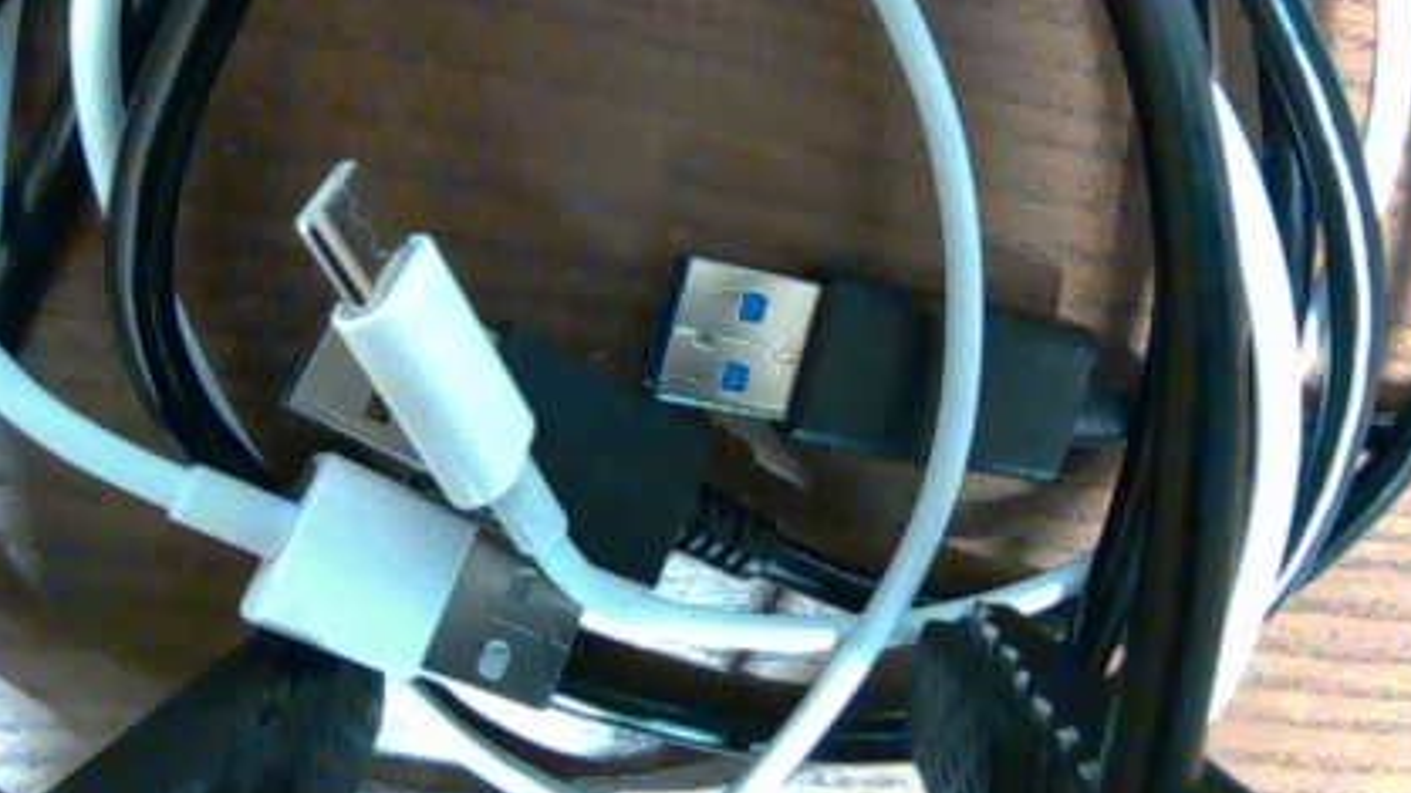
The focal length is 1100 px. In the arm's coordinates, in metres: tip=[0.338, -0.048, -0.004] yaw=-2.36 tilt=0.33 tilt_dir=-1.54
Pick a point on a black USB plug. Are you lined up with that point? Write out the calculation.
Black USB plug: pixel (801, 352)
Where the gripper would land: (626, 637)
Offset right in the picture: about 0.015 m
Offset up in the picture: about 0.028 m
Picture right, in the arm's axes = (cos(yaw), sin(yaw)) = (cos(-2.36), sin(-2.36)) = (-0.710, -0.704)
Picture up, in the arm's axes = (-sin(yaw), cos(yaw)) = (0.704, -0.710)
Move = offset right * picture right + offset up * picture up = 0.015 * (-0.710, -0.704) + 0.028 * (0.704, -0.710) = (0.009, -0.030) m
New position = tip + move = (0.338, -0.048) + (0.009, -0.030) = (0.347, -0.078) m
Distance to move = sqrt(0.009^2 + (-0.030)^2) = 0.031 m
Lined up (within 0.02 m)? 0.031 >= 0.02, so no
